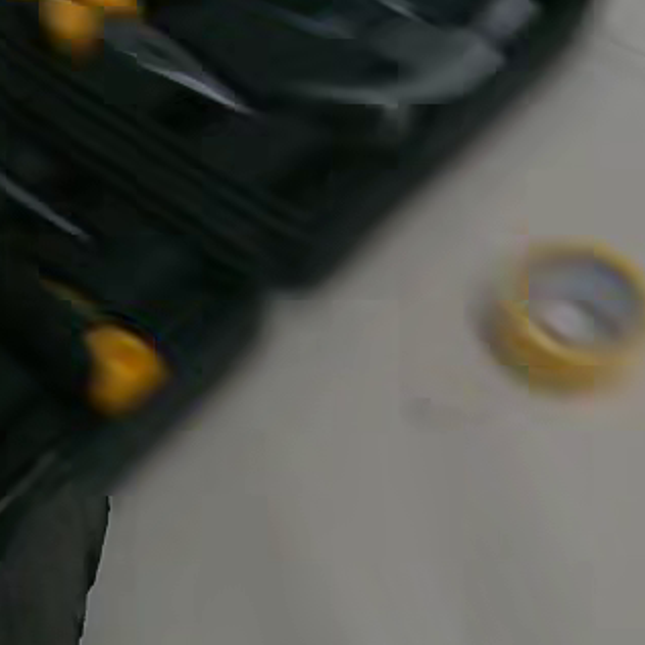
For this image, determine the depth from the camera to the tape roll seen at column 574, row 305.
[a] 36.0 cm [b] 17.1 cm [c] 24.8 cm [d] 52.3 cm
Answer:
c
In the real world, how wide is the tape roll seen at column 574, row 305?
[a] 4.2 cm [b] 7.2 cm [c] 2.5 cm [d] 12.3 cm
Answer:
a
